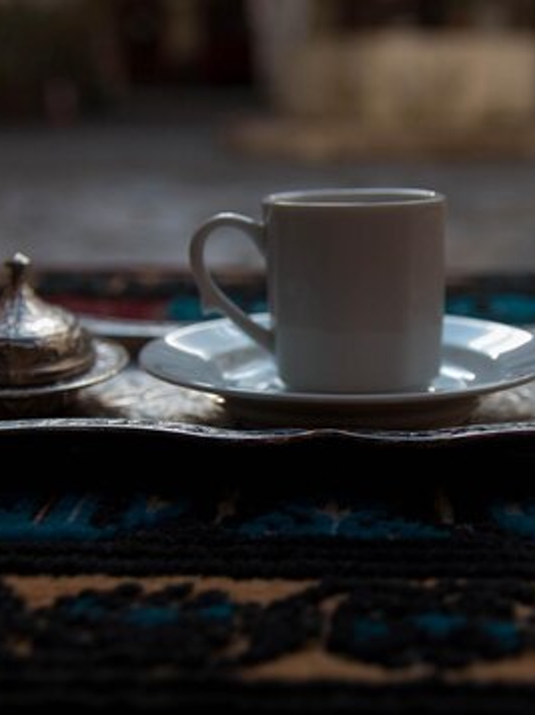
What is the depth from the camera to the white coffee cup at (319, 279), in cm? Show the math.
Opposite edges: (189, 268), (446, 268)
Physical size across the line of sight: about 11.0 cm
Size in the image = 446 - 189 = 257 px
Focal length: about 1130 px
Depth = focal length * physical size / size in the image = 1130 * 11.0 / 257 = 48.4 cm
